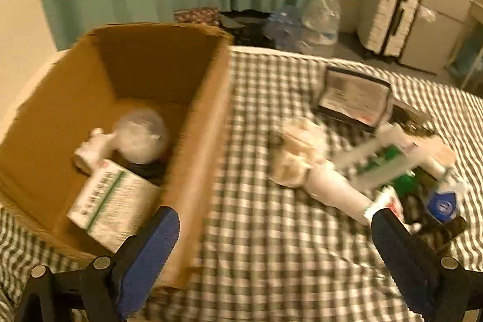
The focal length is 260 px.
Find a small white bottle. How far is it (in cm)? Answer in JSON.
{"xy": [92, 149], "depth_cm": 27.7}
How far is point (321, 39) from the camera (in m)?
1.459
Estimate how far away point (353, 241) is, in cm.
28.1
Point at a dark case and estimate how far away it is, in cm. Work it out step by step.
Pixel: (352, 98)
Opposite edges: (349, 123), (364, 74)
Apparent span = √((364 - 349)² + (123 - 74)²) = 51 px
Actual span ≈ 7.6 cm
Depth = focal length · actual span / apparent span = 260 · 7.6 / 51 = 38.7 cm
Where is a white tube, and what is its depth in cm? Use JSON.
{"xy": [335, 190], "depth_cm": 29.3}
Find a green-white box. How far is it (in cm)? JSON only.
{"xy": [383, 160], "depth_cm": 32.7}
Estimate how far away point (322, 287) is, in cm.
24.3
